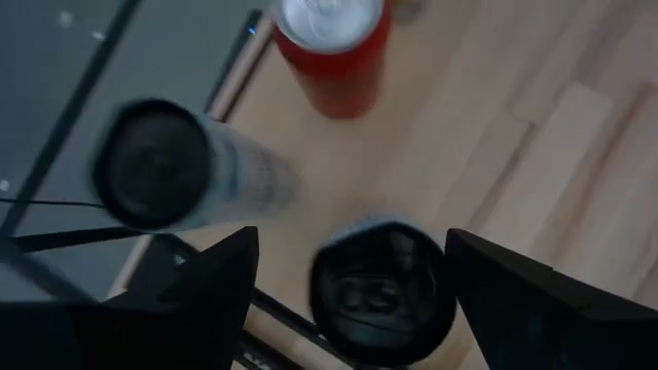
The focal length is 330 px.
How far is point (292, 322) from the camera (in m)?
0.283
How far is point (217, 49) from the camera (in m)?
1.244
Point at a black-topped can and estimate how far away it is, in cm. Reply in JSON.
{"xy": [186, 175], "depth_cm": 13.3}
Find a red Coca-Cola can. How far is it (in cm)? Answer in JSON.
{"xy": [332, 31], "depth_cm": 16.0}
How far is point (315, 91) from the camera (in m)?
0.209
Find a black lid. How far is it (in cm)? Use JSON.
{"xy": [151, 164], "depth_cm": 13.4}
